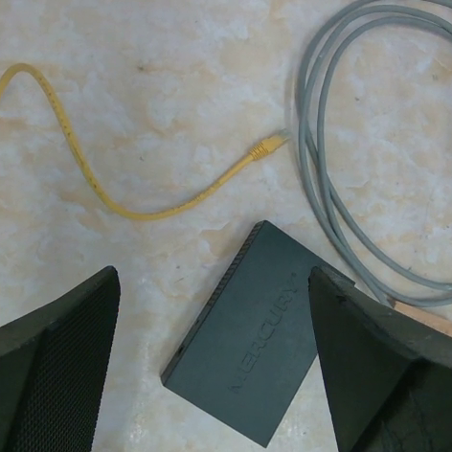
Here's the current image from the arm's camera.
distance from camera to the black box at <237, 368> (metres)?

Depth: 0.334 metres.

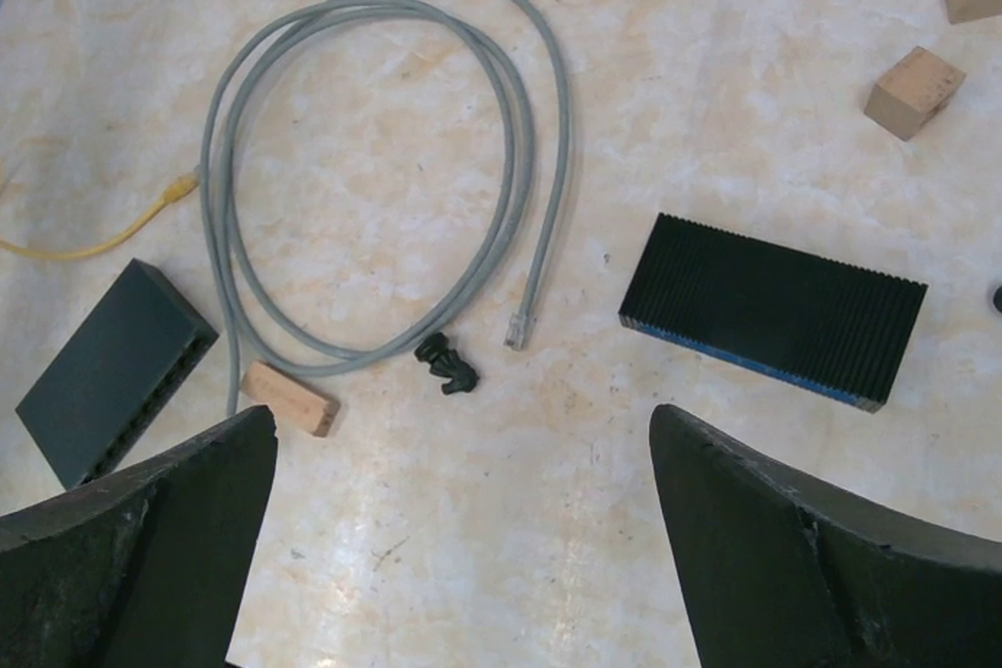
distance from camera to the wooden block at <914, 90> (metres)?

Depth: 0.330 metres.

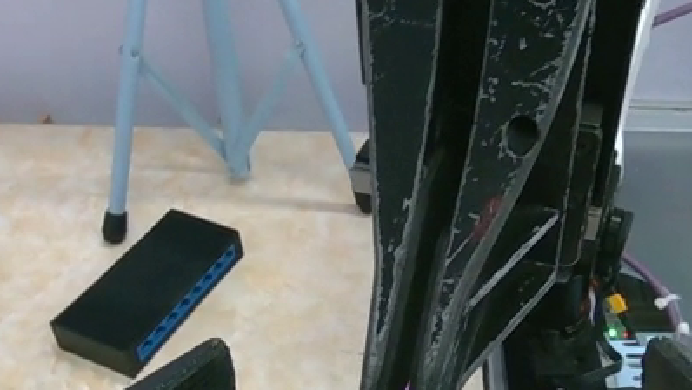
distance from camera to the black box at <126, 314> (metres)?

Depth: 0.534 metres.

